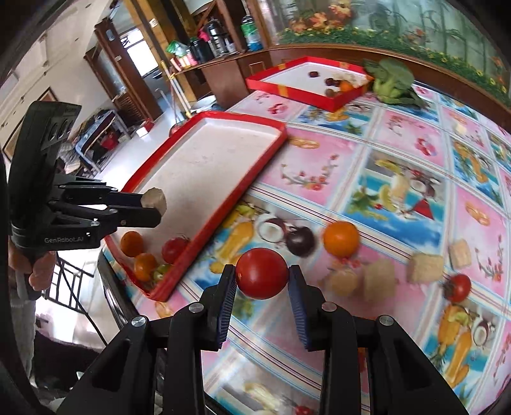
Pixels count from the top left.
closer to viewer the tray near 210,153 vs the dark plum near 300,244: The dark plum
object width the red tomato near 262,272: 3.0 cm
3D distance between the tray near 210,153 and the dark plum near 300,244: 22.2 cm
